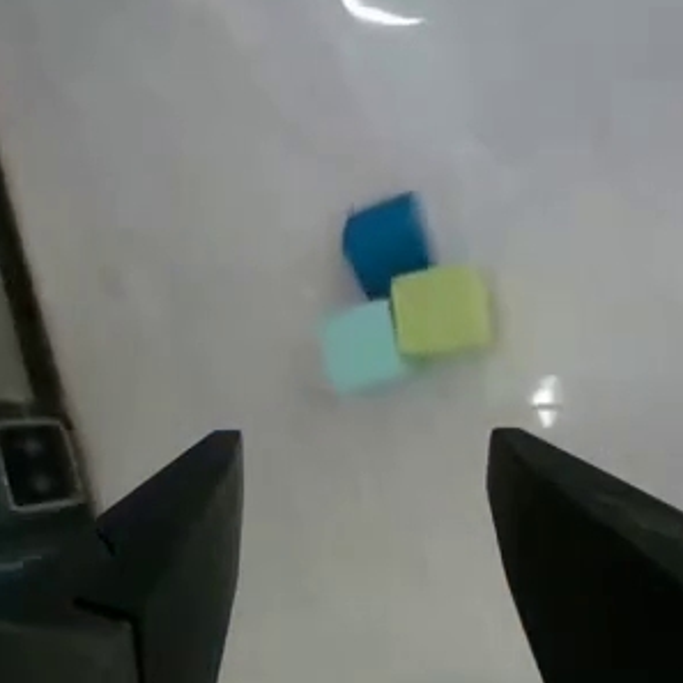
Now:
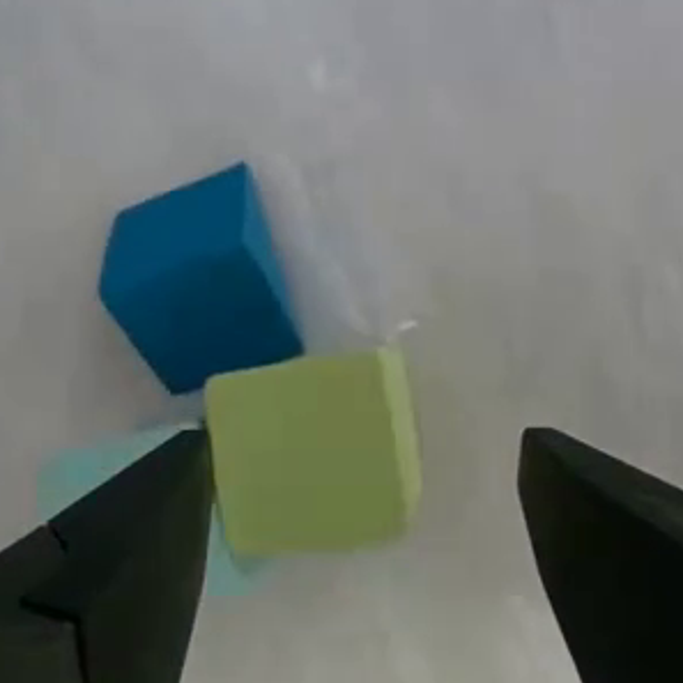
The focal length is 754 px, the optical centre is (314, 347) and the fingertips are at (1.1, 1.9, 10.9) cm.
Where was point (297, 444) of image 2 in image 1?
[435, 299]
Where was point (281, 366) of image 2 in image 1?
[426, 272]
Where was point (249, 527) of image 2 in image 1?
[410, 340]
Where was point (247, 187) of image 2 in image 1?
[411, 203]
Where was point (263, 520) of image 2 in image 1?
[420, 332]
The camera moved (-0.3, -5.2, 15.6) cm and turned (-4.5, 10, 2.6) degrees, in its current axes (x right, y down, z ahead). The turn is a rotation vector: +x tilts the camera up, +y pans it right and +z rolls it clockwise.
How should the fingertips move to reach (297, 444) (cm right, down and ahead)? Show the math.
Match in image 1: (435, 299)
Lens distortion: small
Corrected for the turn = (435, 299) rotated by (4.5, -10, -2.6) degrees = (299, 237)
Shift in y = 237 - 444 = -207 px
Pixels from centre = 237 - 347 = -110 px
Depth = (focal length × move down - pixels from centre × move ahead) / shift = (754 × (-5.2) - (-110) × 15.6) / (-207) = (-3920.8 - (-1716)) / (-207) = -2204.8 / (-207) = 10.7 cm
Right of the camera = (x - centre x) × depth / focal length = (297 - 314) × 10.7 / 754 = -0.2 cm
Down from the camera = (y - centre y) × depth / focal length = (444 - 347) × 10.7 / 754 = 1.4 cm
From the fingertips = (right, down, depth) - fingertips = (-0.2, 1.4, 10.7) - (1.1, 1.9, 10.9) = (-1.3, -0.5, -0.2) cm
Would closing now pinch that exact spot? yes
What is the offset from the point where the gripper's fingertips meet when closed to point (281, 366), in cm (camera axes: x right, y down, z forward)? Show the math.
Match in image 1: (426, 272)
Lens distortion: small
Corrected for the turn = (426, 272) rotated by (4.5, -10, -2.6) degrees = (289, 211)
Shift in y = 211 - 366 = -155 px
Pixels from centre = 211 - 347 = -136 px
Depth = (focal length × move down - pixels from centre × move ahead) / shift = (754 × (-5.2) - (-136) × 15.6) / (-155) = (-3920.8 - (-2121.6)) / (-155) = -1799.2 / (-155) = 11.6 cm
Right of the camera = (x - centre x) × depth / focal length = (281 - 314) × 11.6 / 754 = -0.5 cm
Down from the camera = (y - centre y) × depth / focal length = (366 - 347) × 11.6 / 754 = 0.3 cm
From the fingertips = (right, down, depth) - fingertips = (-0.5, 0.3, 11.6) - (1.1, 1.9, 10.9) = (-1.6, -1.6, 0.7) cm
Would closing now pinch that exact spot? maybe
